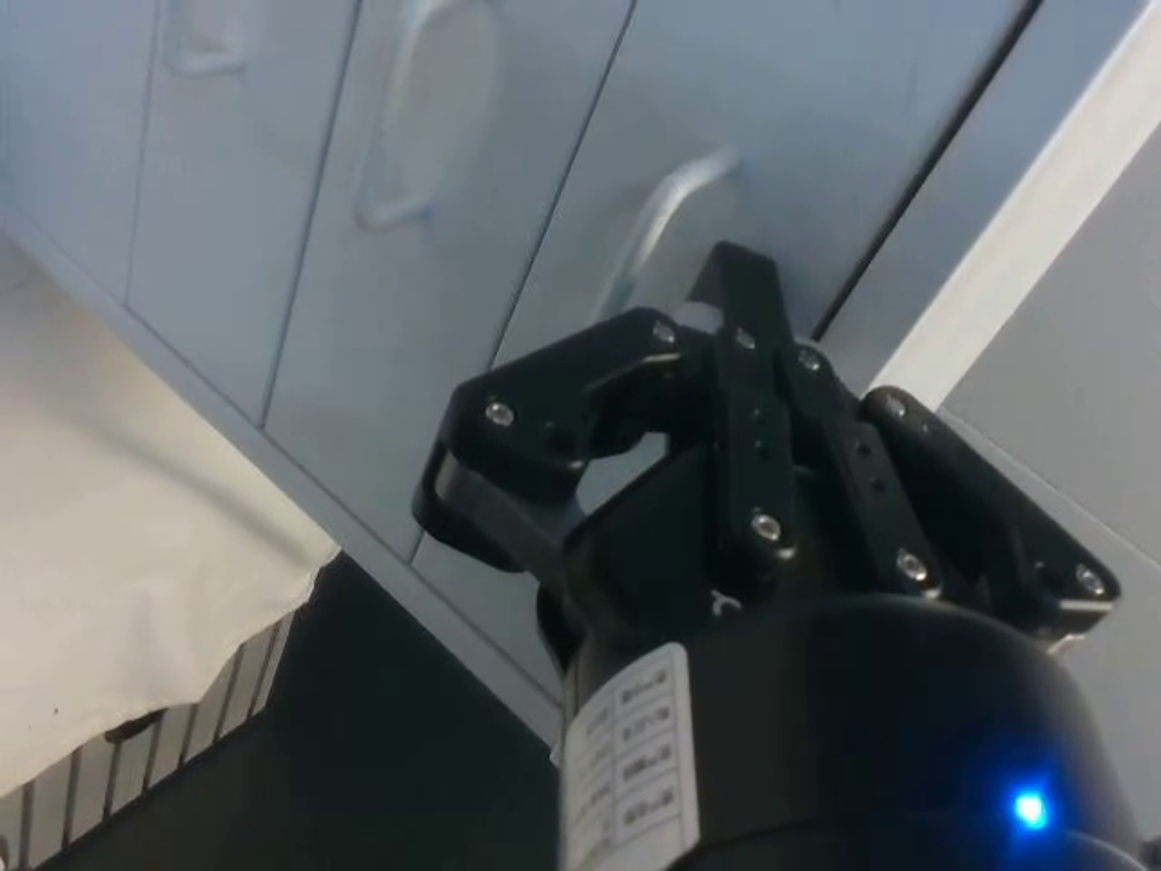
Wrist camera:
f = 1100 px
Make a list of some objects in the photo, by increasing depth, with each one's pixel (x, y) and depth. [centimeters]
- grey drawer cabinet: [791, 131], 23.3 cm
- grey drawer cabinet: [458, 127], 28.9 cm
- grey drawer cabinet: [243, 93], 33.4 cm
- grey drawer cabinet: [73, 73], 38.2 cm
- white cloth: [140, 548], 72.9 cm
- metal rack: [86, 788], 91.8 cm

